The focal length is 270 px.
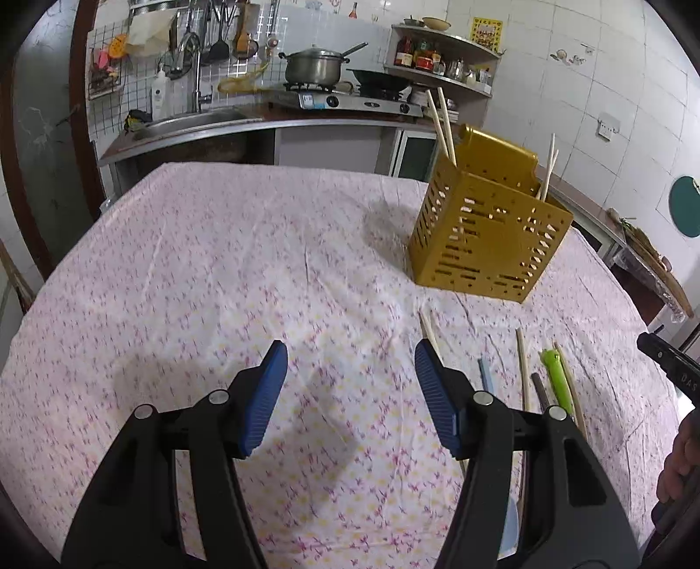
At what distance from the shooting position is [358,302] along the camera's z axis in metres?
0.247

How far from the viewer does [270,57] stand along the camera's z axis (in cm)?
98.6

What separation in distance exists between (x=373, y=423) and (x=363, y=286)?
13.2 cm

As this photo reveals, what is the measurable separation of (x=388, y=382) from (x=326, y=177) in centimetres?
36.5

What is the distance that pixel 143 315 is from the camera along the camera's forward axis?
0.191 meters

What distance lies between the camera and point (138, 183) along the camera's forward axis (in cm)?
35.3

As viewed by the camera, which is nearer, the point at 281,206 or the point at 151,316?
the point at 151,316

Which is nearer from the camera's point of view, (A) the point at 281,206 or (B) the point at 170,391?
(B) the point at 170,391

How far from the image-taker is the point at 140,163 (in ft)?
2.025

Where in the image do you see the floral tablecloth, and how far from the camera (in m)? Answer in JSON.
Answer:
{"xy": [218, 272], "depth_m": 0.244}

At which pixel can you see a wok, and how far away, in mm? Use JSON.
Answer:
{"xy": [380, 79], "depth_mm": 1065}

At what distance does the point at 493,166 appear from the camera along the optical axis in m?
0.260

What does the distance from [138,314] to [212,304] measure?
78 mm

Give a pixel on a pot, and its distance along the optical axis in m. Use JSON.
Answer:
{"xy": [315, 65], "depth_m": 0.859}

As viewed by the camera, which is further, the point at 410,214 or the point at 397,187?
the point at 397,187

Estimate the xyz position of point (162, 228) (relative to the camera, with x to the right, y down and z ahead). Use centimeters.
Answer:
(-23.6, -6.4, 27.6)

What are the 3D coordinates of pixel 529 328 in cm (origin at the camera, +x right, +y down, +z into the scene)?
(21.0, 5.7, 26.1)

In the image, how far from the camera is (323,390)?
183 millimetres

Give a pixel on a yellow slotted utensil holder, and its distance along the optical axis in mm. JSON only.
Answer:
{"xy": [489, 236], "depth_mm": 237}

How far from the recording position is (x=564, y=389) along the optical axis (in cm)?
19.2

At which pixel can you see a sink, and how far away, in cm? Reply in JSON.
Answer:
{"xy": [192, 122], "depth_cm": 76.7}

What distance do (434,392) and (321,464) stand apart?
104 mm
